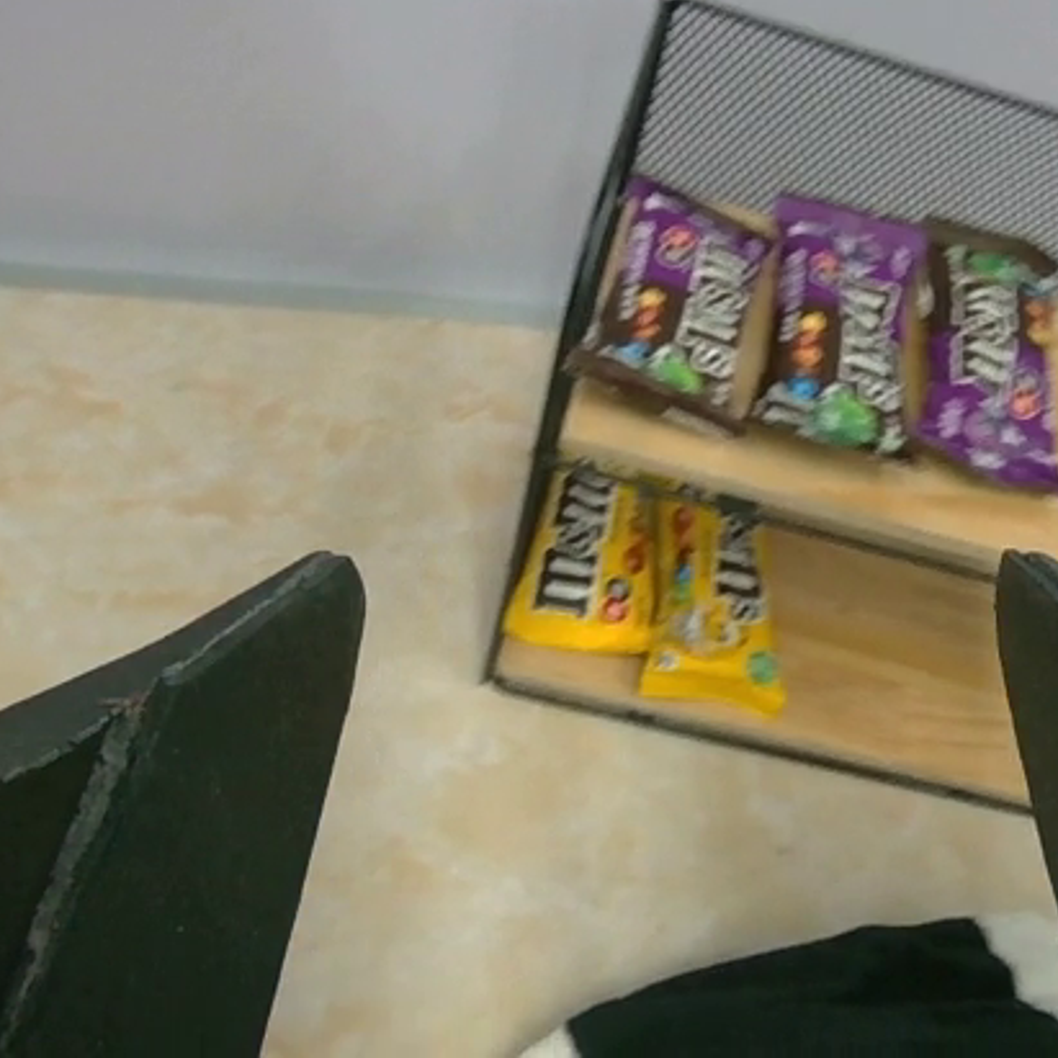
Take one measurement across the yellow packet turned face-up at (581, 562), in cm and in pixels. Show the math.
True span ≈ 5.8 cm
Edge pixels: (530, 545), (652, 586)
Span in pixels = √((652 - 530)² + (586 - 545)²) = 129 px
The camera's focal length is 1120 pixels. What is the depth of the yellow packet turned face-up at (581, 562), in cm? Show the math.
Distance = focal length · true span / span in pixels = 1120 · 5.8 / 129 = 50.4 cm
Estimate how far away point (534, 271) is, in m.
0.654
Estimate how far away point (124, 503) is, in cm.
50.7
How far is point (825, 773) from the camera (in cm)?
50.0
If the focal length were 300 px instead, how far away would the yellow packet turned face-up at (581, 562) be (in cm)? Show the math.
Distance = focal length · true span / span in pixels = 300 · 5.8 / 129 = 13.5 cm
